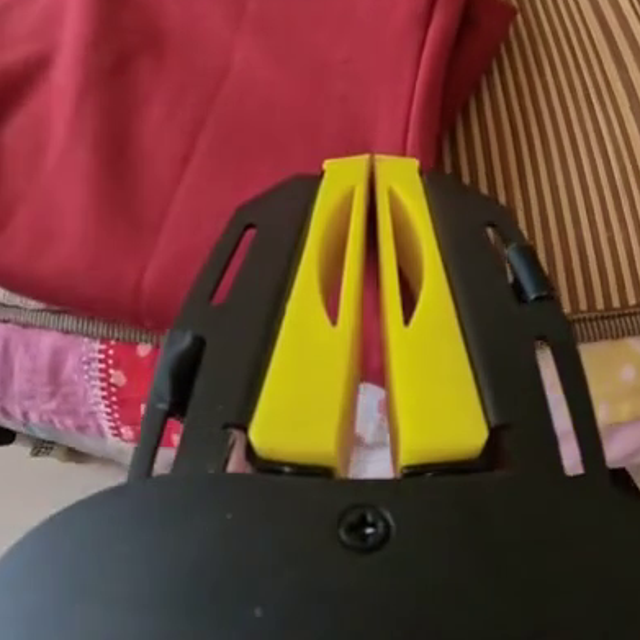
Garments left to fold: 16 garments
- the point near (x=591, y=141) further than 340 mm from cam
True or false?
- False.
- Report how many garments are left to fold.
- There are 16 garments left to fold.
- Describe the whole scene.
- A black gripper with two yellow fingers reaches in from the bottom of the view. Ahead of it is a red piece of cloth, with a brown striped fabric to the right. Beneath them is a colorful patterned fabric with pink, red and yellow patches.
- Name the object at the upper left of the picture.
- A red piece of cloth
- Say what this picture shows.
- A black gripper with yellow fingers is held over a folded red cloth lying on patterned fabrics.
